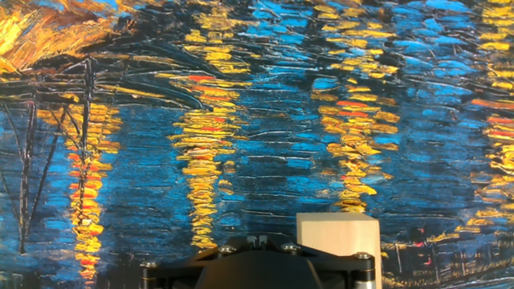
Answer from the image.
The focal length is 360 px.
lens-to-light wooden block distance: 28 cm
